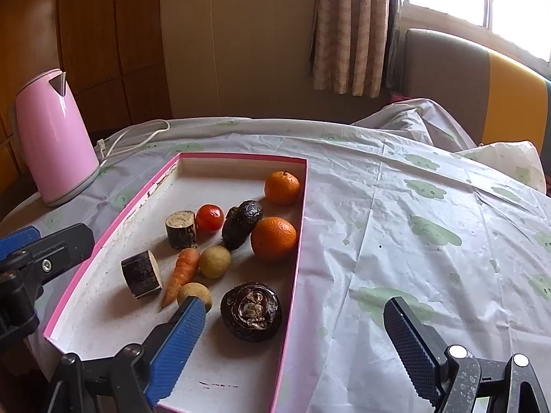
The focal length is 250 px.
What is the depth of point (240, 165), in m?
0.33
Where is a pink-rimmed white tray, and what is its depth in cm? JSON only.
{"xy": [229, 382], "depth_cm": 13.9}
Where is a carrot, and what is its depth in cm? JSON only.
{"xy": [186, 268], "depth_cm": 19.2}
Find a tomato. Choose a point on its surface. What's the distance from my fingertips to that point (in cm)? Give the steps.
Where the fingertips would meet: at (296, 297), depth ≈ 12.9 cm
Tomato: at (208, 215), depth ≈ 23.4 cm
Forward = object depth - fingertip depth = 23.4 - 12.9 = 10.5 cm
Right of the fingertips ≈ -8.4 cm
Down from the fingertips ≈ -4.9 cm
Distance = √(forward² + right² + down²) = √(10.5² + (-8.4)² + (-4.9)²) = 14.3 cm
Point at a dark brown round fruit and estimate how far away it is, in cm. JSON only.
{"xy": [251, 313], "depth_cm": 15.8}
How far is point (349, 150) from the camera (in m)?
0.40
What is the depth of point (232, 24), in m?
1.03
